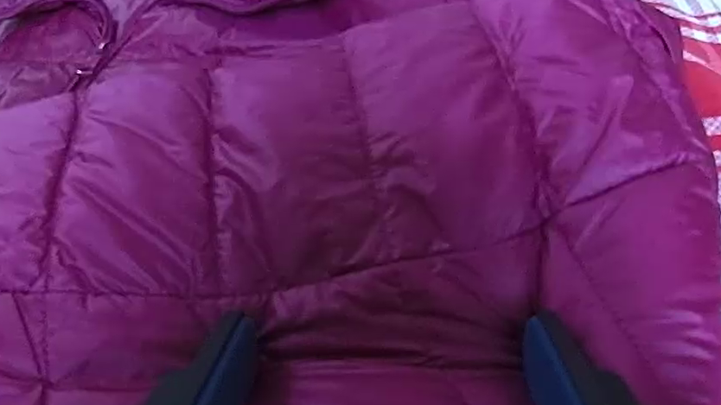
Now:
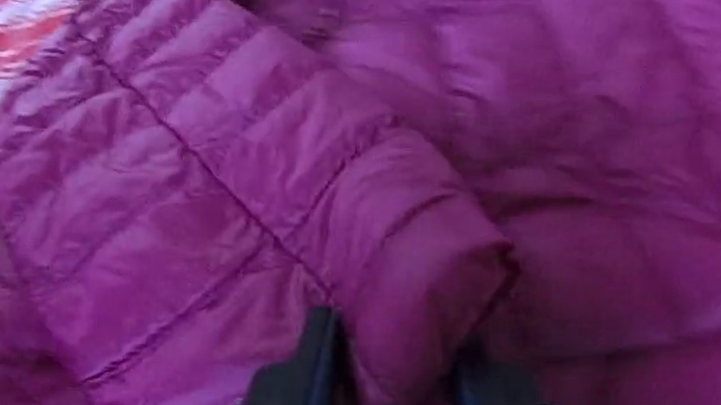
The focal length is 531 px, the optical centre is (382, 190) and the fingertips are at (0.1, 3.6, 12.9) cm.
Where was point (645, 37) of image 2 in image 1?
[478, 100]
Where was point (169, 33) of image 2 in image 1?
out of view
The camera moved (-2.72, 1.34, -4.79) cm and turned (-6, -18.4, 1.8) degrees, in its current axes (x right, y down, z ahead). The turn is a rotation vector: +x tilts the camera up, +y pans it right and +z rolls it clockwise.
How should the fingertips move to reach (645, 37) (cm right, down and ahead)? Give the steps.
In image 1: (478, 100)
Lens distortion: too large to triangulate
Estimated depth ≈ 17.8 cm
Right of the camera ≈ 10.0 cm
Down from the camera ≈ -5.8 cm
Offset = (right, down, depth) − fingertips = (10.0, -5.8, 17.8) − (0.1, 3.6, 12.9) = (9.9, -9.4, 4.9) cm
Would the fingertips close on that exact spot? no
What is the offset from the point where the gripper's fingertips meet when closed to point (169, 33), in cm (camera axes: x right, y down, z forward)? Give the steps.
In image 1: out of view, so can't triangulate
Estimated depth ≈ 19.3 cm
Right of the camera ≈ -8.5 cm
Down from the camera ≈ -6.3 cm
Offset = (right, down, depth) − fingertips = (-8.5, -6.3, 19.3) − (0.1, 3.6, 12.9) = (-8.6, -9.9, 6.4) cm
Would the fingertips close on that exact spot? no
